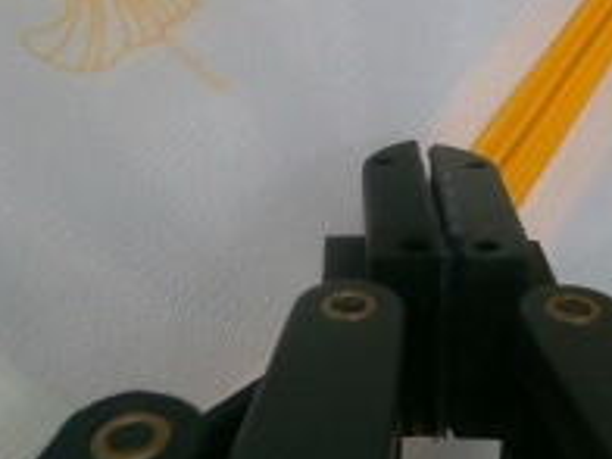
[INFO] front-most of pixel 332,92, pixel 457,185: Pixel 457,185.
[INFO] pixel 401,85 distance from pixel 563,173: 3.4 centimetres.
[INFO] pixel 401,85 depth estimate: 11.8 centimetres.
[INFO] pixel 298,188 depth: 11.2 centimetres.
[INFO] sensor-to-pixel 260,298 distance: 10.7 centimetres.
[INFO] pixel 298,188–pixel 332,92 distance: 1.8 centimetres.
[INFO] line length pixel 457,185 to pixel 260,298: 3.6 centimetres.
